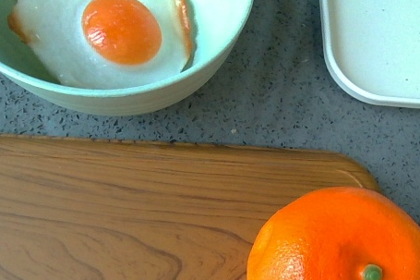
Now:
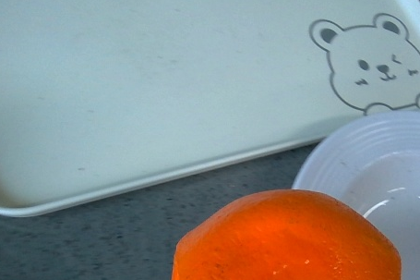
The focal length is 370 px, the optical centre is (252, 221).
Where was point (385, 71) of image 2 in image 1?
out of view
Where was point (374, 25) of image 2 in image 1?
out of view
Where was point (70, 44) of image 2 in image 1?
out of view
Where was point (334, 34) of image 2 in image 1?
out of view
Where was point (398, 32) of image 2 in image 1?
out of view
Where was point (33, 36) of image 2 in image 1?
out of view
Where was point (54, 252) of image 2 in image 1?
[375, 140]
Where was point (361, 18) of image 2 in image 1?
out of view
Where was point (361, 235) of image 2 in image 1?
moved
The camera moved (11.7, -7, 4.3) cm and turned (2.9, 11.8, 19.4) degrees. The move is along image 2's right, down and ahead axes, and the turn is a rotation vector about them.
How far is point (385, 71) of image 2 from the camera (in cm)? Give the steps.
Match in image 1: out of view, so can't triangulate
Estimated depth ≈ 31.4 cm
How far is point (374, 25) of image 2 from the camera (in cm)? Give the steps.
Match in image 1: out of view, so can't triangulate
Estimated depth ≈ 33.4 cm
